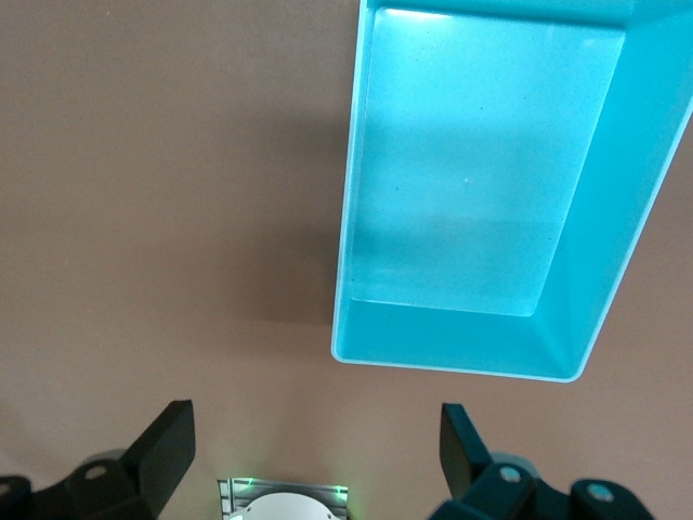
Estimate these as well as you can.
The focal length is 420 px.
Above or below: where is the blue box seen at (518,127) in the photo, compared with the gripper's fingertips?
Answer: above
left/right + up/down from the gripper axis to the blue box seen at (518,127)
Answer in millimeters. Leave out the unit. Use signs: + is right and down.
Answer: [174, -159]
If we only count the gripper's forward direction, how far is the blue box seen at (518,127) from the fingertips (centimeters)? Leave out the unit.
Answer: 25.1
